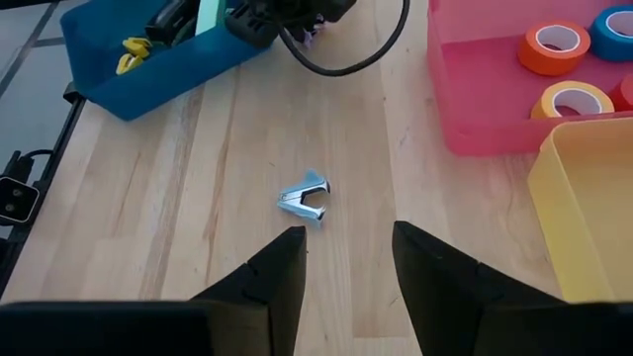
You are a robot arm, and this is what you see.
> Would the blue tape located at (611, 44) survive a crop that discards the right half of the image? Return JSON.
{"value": "no"}
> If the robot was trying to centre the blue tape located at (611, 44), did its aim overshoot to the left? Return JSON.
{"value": "yes"}
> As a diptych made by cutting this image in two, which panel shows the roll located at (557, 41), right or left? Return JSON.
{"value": "right"}
